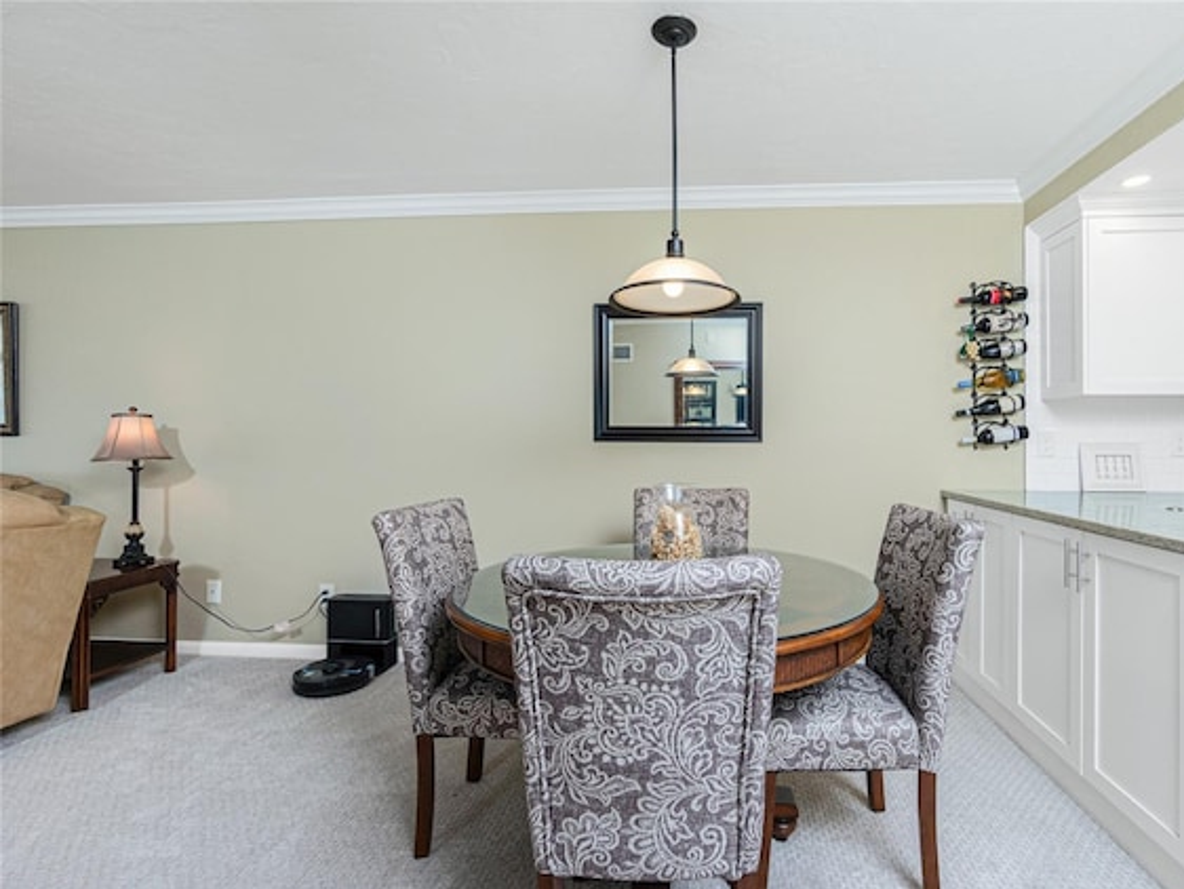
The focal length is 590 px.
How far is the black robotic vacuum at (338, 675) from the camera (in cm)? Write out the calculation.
Edges: (291, 681), (375, 674)
Actual size ≈ 38.5 cm
Size in pixels = √((375 − 291)² + (681 − 674)²) = 84 px
Depth = focal length × actual size / size in pixels = 590 × 38.5 / 84 = 270.4 cm
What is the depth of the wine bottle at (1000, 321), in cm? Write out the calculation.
Edges: (964, 327), (1028, 320)
Actual size ≈ 30.5 cm
Size in pixels = √((1028 − 964)² + (327 − 320)²) = 64 px
Depth = focal length × actual size / size in pixels = 590 × 30.5 / 64 = 281.2 cm
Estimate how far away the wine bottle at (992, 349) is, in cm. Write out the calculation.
Edges: (958, 351), (1027, 348)
Actual size ≈ 32.8 cm
Size in pixels = √((1027 − 958)² + (351 − 348)²) = 69 px
Depth = focal length × actual size / size in pixels = 590 × 32.8 / 69 = 280.5 cm
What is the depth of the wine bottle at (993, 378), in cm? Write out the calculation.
Edges: (957, 381), (1024, 380)
Actual size ≈ 32.0 cm
Size in pixels = √((1024 − 957)² + (381 − 380)²) = 67 px
Depth = focal length × actual size / size in pixels = 590 × 32.0 / 67 = 281.8 cm
